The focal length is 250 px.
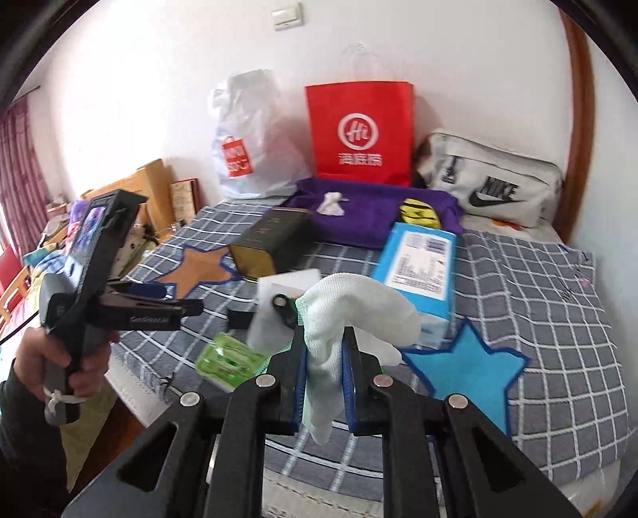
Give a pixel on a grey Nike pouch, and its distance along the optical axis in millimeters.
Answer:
[490, 183], 407 millimeters

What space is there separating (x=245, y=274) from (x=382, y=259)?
207 mm

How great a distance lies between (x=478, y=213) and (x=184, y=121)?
3.295ft

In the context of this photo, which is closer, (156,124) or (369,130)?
(369,130)

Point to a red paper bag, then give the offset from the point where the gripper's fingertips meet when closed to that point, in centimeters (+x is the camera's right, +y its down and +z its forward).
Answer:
(361, 133), offset (7.9, -33.7, 34.2)

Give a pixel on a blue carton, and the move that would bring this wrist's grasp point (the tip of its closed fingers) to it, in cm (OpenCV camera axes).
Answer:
(418, 267), offset (10.6, -4.1, 13.4)

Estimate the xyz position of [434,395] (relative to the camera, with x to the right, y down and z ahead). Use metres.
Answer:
(0.107, 0.121, 0.200)

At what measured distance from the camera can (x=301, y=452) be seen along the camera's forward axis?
0.173m

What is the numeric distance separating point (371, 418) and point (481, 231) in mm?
474

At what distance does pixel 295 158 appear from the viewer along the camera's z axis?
1.802 feet

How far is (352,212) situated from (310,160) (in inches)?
9.59

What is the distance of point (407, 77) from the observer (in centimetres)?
43.8

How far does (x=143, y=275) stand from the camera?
0.389 m

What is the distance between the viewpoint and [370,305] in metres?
0.140

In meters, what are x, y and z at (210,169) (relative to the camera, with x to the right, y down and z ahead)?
(-0.431, -0.384, 0.801)

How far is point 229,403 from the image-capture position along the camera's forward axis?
0.210ft

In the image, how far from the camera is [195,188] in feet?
2.805

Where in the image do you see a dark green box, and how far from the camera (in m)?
(275, 243), 0.325 m

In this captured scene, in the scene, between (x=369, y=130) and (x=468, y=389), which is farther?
(x=369, y=130)

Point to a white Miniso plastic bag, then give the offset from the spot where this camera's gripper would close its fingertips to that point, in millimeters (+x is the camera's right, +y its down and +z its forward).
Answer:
(255,143), offset (-154, -319, 347)

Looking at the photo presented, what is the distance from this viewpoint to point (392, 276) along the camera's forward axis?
0.841ft

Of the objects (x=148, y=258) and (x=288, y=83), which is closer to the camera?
(x=148, y=258)

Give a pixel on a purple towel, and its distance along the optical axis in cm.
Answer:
(371, 215), 47.2 cm
